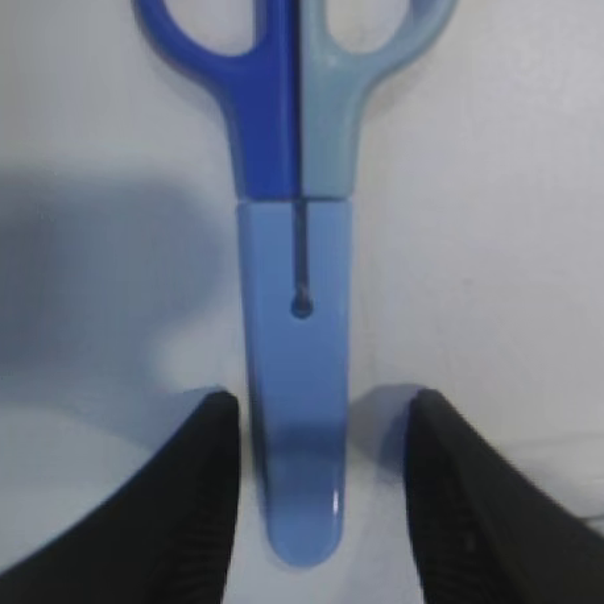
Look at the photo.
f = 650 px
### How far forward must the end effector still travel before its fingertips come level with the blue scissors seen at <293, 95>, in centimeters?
1.0

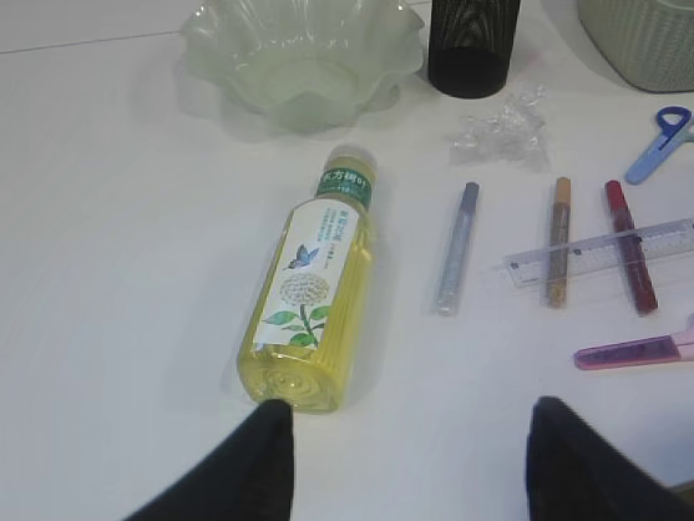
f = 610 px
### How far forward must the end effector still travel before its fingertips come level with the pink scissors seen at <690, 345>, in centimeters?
27.3

